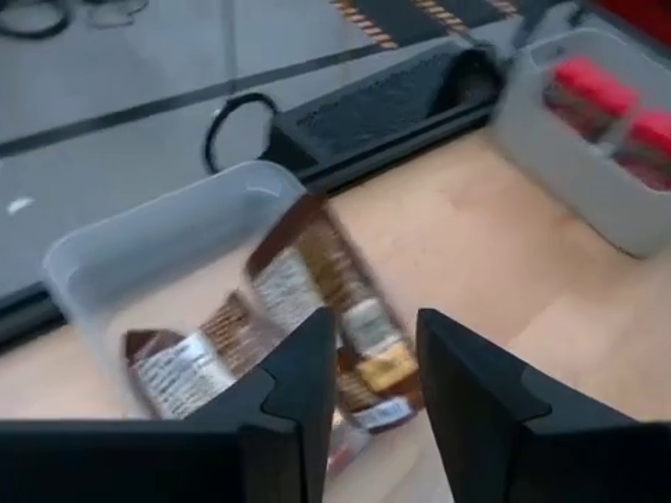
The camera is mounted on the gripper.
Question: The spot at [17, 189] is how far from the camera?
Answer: About 129.2cm

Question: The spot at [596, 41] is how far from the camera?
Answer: About 41.7cm

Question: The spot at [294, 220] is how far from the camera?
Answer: About 24.4cm

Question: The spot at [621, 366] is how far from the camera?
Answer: About 30.0cm

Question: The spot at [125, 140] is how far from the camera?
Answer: About 148.1cm

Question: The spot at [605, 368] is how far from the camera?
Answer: About 29.7cm

